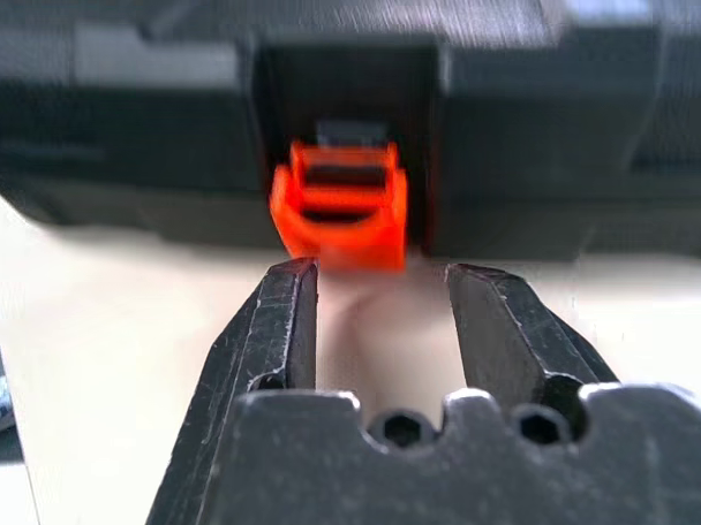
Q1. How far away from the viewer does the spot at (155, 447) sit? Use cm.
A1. 10.3

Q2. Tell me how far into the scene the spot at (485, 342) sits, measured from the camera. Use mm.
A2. 81

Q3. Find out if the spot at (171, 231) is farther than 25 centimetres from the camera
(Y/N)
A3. N

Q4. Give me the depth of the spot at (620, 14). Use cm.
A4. 8.3

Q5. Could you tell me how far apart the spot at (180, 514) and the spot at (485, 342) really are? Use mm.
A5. 55

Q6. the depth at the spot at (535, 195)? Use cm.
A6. 9.7

